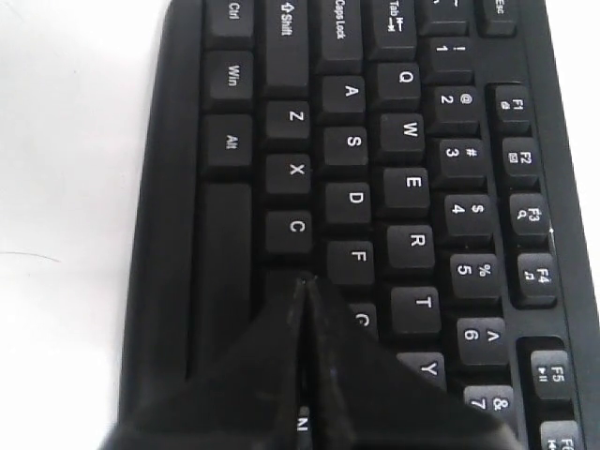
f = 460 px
[INFO] the keyboard at x=356, y=151 / point x=84, y=284 distance (millimeters): 103
[INFO] the keyboard at x=356, y=151 depth estimate (millimeters): 156
[INFO] point x=125, y=195 depth from viewpoint (millimeters): 166
[INFO] point x=593, y=297 depth (from camera) (millimeters): 148
[INFO] point x=84, y=284 camera range (millimeters): 158
[INFO] point x=390, y=285 observed depth (millimeters): 146
